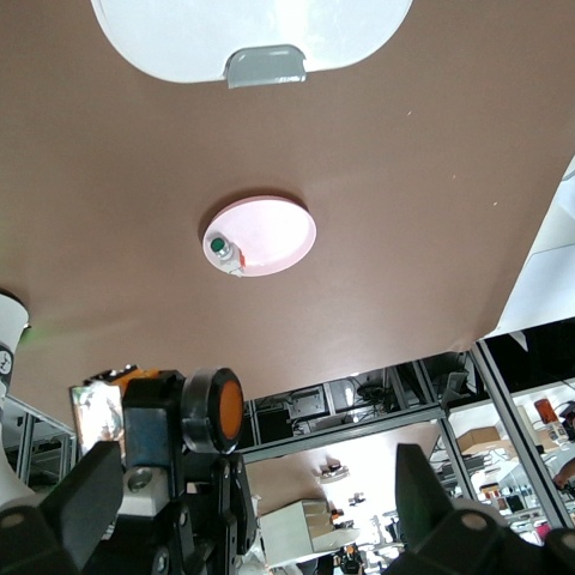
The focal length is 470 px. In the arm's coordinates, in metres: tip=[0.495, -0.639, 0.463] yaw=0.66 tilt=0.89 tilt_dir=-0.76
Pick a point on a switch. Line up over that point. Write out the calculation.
Switch: pixel (216, 407)
Where the gripper would land: (187, 35)
Error right in the image ≈ -0.020 m (measured in the arm's xy plane; from this camera angle, the point appears right of the landing spot)
Error up in the image ≈ -0.081 m
Image right, in the arm's axes = (cos(yaw), sin(yaw)) = (cos(0.66), sin(0.66)) = (0.790, 0.613)
Image up, in the arm's axes = (-sin(yaw), cos(yaw)) = (-0.613, 0.790)
Move = error right · image right + error up · image up = -0.020 · (0.790, 0.613) + (-0.081) · (-0.613, 0.790) = (0.034, -0.076) m
New position = tip + move = (0.495, -0.639) + (0.034, -0.076) = (0.529, -0.715) m
Length of the move = √(0.034² + (-0.076)²) = 0.083 m
Lined up before the move (within 0.02 m)? 0.083 ≥ 0.02, so no
